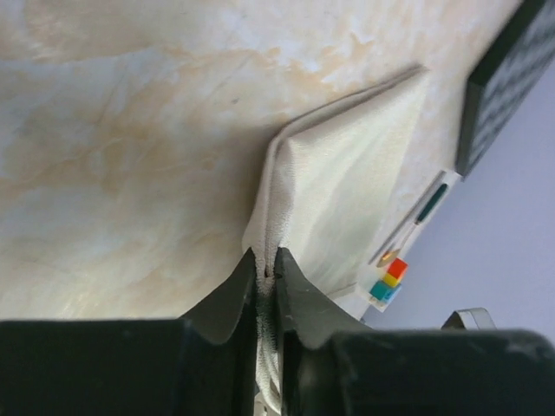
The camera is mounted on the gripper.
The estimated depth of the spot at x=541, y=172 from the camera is 74.8 cm.
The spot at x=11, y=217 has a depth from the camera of 10.7 cm.
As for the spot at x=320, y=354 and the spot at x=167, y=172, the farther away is the spot at x=167, y=172.
